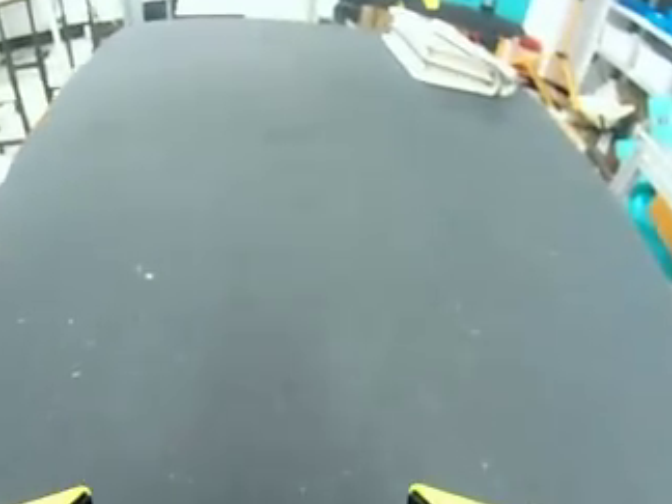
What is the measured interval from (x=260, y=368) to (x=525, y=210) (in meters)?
0.309

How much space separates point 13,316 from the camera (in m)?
0.221

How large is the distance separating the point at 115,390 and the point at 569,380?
29.5cm

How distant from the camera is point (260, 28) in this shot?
0.673 metres

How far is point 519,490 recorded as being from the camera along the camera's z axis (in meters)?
0.210

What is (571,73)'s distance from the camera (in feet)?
9.726

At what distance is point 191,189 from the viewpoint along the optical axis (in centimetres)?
33.1

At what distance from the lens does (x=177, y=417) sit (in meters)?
0.202

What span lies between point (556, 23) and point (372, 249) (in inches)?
141.92

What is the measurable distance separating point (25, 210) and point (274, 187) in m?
0.205

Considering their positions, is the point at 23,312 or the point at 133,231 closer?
the point at 23,312

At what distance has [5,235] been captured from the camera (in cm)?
26.7

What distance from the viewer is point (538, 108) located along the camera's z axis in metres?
0.652

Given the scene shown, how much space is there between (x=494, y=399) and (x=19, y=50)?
379.5 centimetres

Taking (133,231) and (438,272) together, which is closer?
(133,231)

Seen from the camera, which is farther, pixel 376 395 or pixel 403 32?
pixel 403 32

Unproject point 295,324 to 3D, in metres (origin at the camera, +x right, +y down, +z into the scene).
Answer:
(-0.024, 0.043, 0.259)

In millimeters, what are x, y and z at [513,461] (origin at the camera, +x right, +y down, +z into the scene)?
(109, 115, 222)

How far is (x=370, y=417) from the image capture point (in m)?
0.225

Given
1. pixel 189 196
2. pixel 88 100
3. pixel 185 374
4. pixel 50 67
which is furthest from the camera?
pixel 50 67

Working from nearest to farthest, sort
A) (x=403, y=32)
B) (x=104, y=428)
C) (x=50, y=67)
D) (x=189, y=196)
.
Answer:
(x=104, y=428) → (x=189, y=196) → (x=403, y=32) → (x=50, y=67)

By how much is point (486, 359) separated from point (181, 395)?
0.622 feet

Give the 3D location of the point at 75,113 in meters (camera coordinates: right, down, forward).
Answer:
(-0.273, -0.166, 0.407)
